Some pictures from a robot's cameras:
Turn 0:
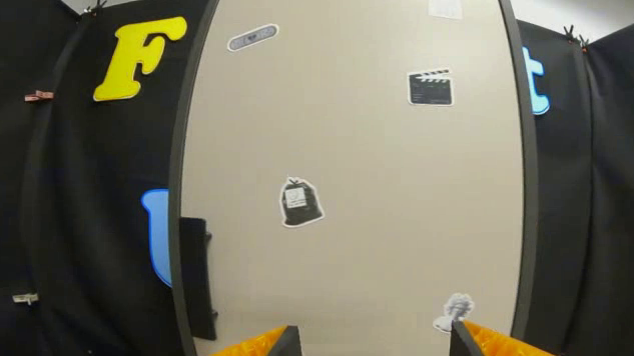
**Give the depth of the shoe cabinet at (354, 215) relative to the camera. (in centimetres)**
~30 centimetres

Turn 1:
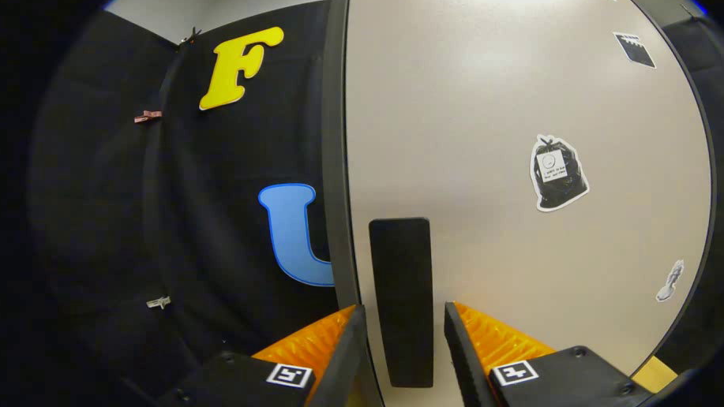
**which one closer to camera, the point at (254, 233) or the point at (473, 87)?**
the point at (473, 87)

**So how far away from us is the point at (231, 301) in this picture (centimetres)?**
~65 centimetres

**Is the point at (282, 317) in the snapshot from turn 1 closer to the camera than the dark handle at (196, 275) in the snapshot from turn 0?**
no

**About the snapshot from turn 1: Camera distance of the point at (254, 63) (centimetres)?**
~65 centimetres

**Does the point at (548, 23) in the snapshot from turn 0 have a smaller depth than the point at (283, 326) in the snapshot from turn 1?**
no

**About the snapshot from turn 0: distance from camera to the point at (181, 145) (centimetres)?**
~34 centimetres

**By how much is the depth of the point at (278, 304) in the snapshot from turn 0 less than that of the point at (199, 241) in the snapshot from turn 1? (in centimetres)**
36 centimetres

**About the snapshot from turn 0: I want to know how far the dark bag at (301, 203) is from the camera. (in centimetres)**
~31 centimetres

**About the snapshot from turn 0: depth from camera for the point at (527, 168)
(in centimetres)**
~28 centimetres

